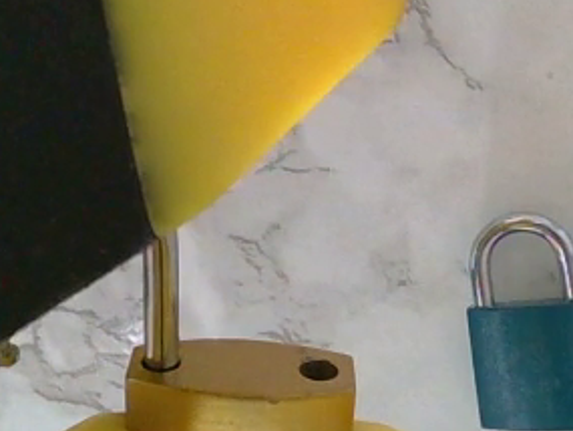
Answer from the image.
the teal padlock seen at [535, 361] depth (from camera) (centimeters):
16
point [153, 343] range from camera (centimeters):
9
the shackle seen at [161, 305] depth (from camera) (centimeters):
9
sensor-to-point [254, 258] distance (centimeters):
19
